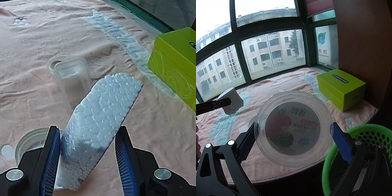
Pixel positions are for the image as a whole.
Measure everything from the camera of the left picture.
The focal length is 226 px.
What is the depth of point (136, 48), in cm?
58.7
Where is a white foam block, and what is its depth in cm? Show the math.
Location: (101, 117)
Endpoints: (69, 118), (110, 143)
Size in pixels = √((110 - 69)² + (143 - 118)²) = 48 px
True size ≈ 2.3 cm
Depth = focal length · true size / size in pixels = 226 · 2.3 / 48 = 10.8 cm
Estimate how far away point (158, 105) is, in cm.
43.1
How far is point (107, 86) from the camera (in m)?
0.123
